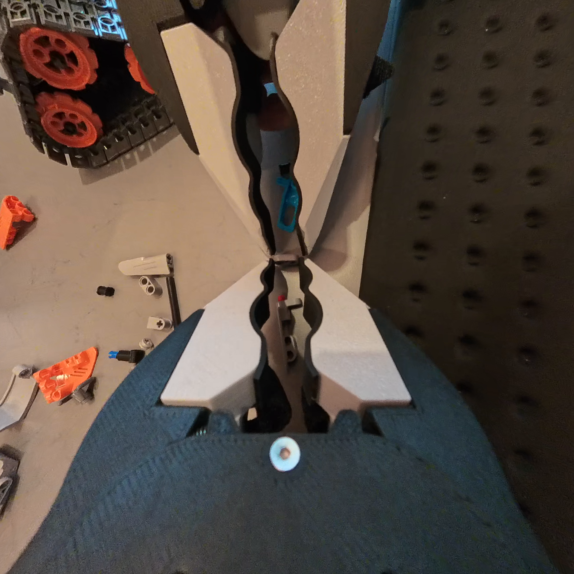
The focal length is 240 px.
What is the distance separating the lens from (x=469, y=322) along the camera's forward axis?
11.4cm

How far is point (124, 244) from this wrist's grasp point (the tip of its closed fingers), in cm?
12.9

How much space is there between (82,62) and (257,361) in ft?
0.702

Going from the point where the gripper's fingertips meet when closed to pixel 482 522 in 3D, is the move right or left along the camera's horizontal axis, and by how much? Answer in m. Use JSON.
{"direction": "right", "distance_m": 0.033}

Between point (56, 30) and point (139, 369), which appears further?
point (56, 30)

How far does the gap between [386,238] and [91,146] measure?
0.782ft

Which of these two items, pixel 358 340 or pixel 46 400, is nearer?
pixel 358 340

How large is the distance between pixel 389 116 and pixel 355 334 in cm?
13.4

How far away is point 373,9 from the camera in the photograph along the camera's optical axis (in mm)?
76

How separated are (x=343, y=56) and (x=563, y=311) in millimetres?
140

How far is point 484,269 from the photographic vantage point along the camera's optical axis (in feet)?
0.379

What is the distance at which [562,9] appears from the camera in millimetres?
125

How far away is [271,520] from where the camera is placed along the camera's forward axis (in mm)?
41

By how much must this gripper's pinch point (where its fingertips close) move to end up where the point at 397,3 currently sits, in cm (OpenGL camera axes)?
(7.4, 17.6, -1.1)

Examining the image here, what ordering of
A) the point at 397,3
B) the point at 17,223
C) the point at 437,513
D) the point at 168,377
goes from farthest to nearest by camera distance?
the point at 17,223, the point at 397,3, the point at 168,377, the point at 437,513

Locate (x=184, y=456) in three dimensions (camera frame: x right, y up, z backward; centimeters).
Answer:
(-2.1, -3.4, -4.9)

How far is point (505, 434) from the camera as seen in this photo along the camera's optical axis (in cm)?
10.5

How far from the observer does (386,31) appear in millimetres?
165

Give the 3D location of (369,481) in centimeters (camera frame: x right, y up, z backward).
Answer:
(1.6, -3.7, -4.5)

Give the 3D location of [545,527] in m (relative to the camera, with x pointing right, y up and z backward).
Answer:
(0.105, -0.098, -0.098)

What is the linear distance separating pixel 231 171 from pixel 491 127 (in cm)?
13.4

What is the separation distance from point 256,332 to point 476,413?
0.107 metres

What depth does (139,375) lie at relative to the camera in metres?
0.069

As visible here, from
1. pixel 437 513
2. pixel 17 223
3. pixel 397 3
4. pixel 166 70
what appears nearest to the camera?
pixel 437 513

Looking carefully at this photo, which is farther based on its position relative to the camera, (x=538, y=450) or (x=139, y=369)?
(x=538, y=450)

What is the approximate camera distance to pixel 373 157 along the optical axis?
155mm

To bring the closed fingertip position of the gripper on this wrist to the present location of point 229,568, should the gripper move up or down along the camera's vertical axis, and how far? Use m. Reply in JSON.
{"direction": "down", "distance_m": 0.058}
